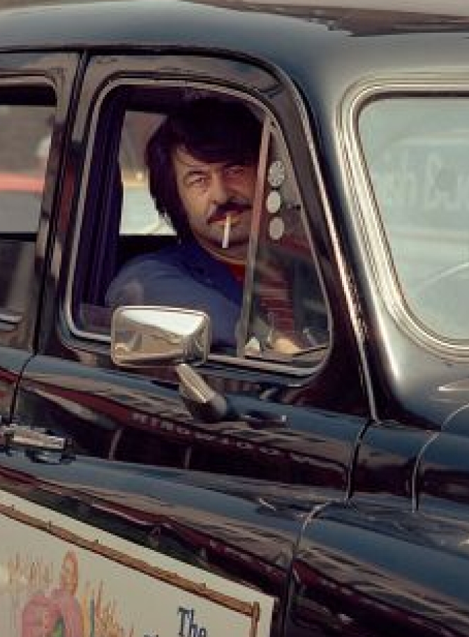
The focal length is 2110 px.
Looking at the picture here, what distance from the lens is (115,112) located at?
385 centimetres

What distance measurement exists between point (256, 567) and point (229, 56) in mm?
924

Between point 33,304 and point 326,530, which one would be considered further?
point 33,304

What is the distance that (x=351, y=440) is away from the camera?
3109 mm

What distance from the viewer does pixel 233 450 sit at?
3.31 metres

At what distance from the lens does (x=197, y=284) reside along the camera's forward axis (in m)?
3.77

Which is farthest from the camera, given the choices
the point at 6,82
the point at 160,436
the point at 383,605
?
the point at 6,82

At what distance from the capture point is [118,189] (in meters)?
3.97

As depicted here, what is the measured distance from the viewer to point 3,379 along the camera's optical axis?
3921mm

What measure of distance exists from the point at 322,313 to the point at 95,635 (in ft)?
2.17

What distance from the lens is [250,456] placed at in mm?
3282

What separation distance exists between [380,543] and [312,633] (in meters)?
0.16

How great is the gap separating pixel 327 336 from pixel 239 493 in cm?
28

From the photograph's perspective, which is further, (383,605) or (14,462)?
(14,462)

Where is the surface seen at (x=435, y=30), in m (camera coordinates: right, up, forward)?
(0.34, 0.49, 3.60)

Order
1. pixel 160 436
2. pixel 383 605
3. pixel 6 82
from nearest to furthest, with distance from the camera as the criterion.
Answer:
pixel 383 605, pixel 160 436, pixel 6 82

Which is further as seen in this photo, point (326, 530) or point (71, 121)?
point (71, 121)

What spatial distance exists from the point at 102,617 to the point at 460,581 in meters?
0.85

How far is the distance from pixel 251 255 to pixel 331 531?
660 millimetres

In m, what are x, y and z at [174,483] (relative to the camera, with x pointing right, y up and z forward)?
(-0.10, -0.26, 3.37)

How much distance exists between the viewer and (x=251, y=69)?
3.49 meters

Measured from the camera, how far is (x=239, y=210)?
3.80m

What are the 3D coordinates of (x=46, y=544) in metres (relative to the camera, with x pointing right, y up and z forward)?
(-0.32, -0.38, 3.59)
